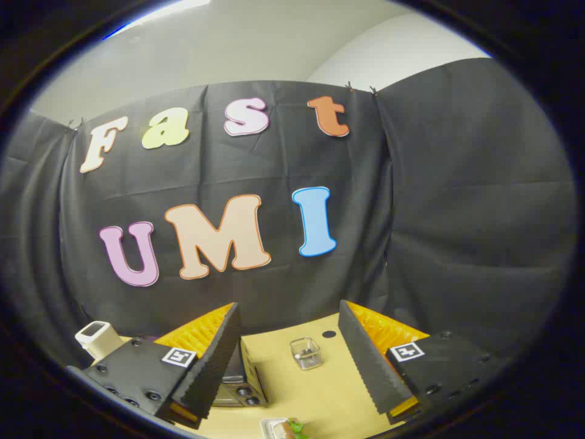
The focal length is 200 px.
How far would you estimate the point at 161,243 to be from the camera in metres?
0.645

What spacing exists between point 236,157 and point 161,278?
0.641 metres

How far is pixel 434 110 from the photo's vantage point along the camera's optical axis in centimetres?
59.2

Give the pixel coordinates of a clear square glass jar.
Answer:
[306,352]

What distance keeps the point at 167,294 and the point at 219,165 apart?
0.637 metres

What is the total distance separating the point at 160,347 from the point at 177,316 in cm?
82.1

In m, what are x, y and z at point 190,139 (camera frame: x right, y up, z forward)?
(-0.427, 0.390, 0.702)

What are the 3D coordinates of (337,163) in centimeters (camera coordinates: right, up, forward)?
(20.8, 29.9, 88.1)

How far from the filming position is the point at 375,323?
10.0 cm

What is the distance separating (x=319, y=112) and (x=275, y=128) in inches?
10.65

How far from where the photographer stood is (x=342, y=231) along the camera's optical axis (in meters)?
0.869

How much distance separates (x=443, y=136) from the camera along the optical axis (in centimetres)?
59.5

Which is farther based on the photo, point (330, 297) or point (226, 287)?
point (330, 297)

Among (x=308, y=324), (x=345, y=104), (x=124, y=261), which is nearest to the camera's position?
(x=124, y=261)

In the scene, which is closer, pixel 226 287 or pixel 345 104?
pixel 226 287

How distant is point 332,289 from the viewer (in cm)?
83.4

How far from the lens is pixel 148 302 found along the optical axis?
60.8 centimetres

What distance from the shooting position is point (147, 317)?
23.49 inches
